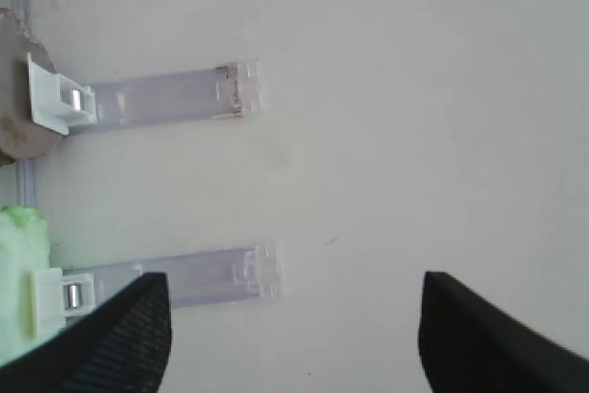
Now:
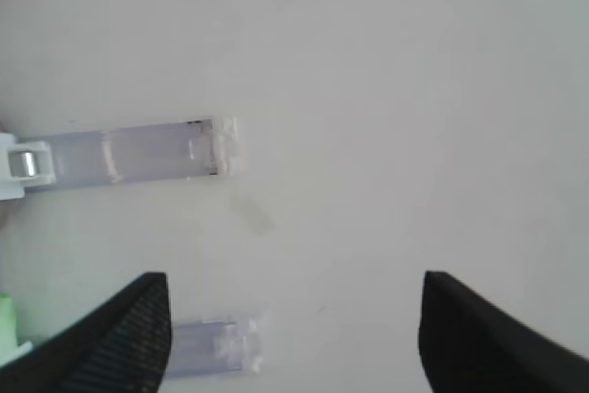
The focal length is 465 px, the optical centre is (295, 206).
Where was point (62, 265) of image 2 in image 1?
[98, 197]
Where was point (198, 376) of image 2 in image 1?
[219, 302]
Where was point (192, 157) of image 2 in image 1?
[218, 97]
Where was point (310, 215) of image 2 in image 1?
[325, 149]
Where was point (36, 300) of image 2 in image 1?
[73, 231]
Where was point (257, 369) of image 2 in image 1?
[273, 296]
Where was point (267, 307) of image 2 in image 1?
[285, 235]
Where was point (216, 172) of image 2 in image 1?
[240, 112]
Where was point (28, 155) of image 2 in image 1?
[76, 92]
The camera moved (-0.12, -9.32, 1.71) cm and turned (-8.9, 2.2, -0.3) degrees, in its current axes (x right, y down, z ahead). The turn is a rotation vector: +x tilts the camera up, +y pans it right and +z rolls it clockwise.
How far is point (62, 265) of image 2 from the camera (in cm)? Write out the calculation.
Same point in image 1: (98, 197)
Lens distortion: small
Without the rotation = (98, 197) rotated by (8.9, -2.2, 0.3) degrees = (74, 122)
Disparity in y = 122 - 265 = -143 px
Pixels from centre = 122 - 206 = -84 px
Depth = (focal length × move down - pixels from centre × move ahead) / disparity = (465 × (-9.32) - (-84) × 1.71) / (-143) = (-4333.8 - (-143.64)) / (-143) = -4190.16 / (-143) = 29.3 cm
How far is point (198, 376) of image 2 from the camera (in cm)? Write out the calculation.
Same point in image 1: (219, 302)
Lens distortion: small
Without the rotation = (219, 302) rotated by (8.9, -2.2, 0.3) degrees = (202, 228)
Disparity in y = 228 - 376 = -148 px
Pixels from centre = 228 - 206 = 22 px
Depth = (focal length × move down - pixels from centre × move ahead) / disparity = (465 × (-9.32) - 22 × 1.71) / (-148) = (-4333.8 - 37.62) / (-148) = -4371.42 / (-148) = 29.5 cm
